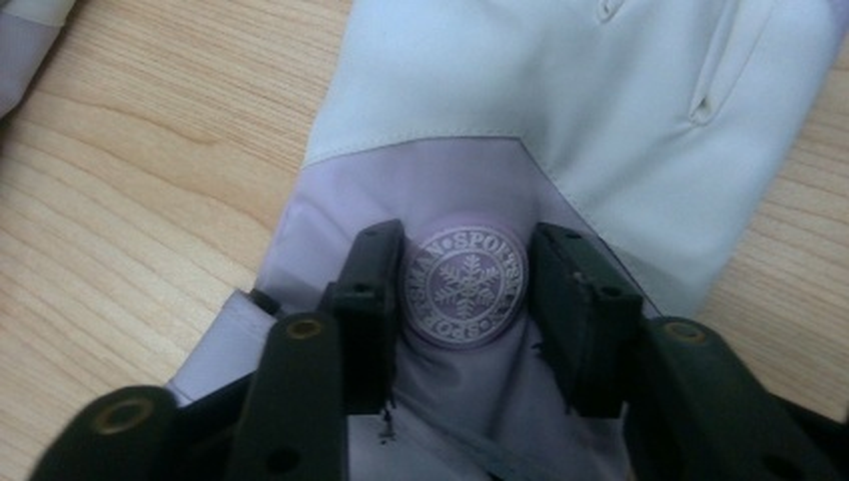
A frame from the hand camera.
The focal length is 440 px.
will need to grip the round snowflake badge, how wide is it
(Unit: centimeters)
My estimate is 2.6 centimeters.
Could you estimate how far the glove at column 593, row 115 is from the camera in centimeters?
10.2 centimeters, roughly.
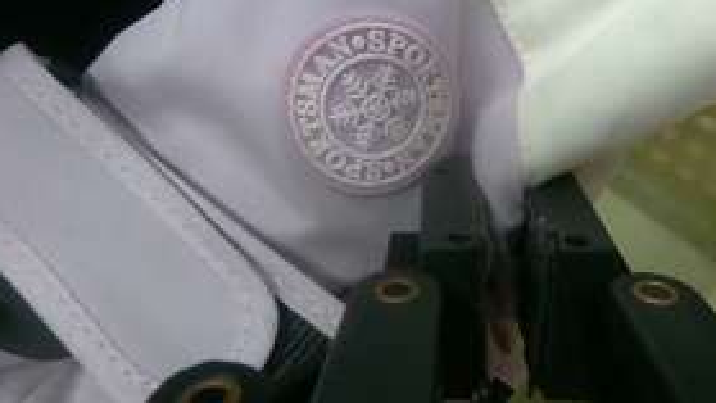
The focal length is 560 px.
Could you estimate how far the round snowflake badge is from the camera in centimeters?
9.2 centimeters, roughly.
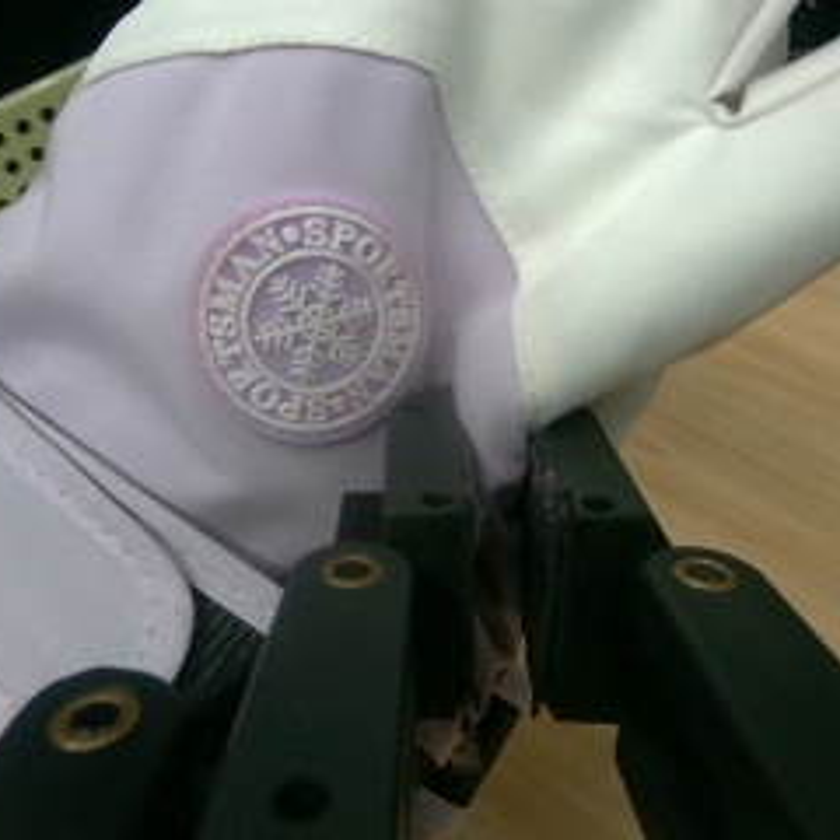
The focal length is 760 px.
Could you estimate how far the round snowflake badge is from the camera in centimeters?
9.1 centimeters, roughly.
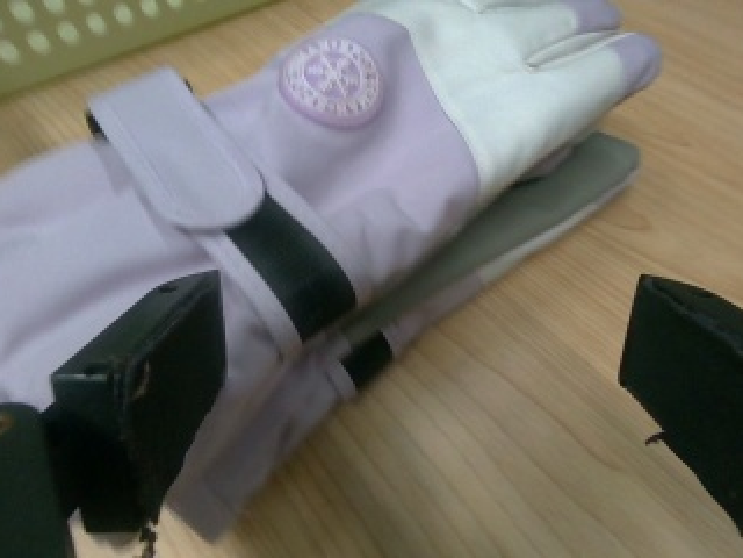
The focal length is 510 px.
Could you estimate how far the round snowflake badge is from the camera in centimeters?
13.9 centimeters, roughly.
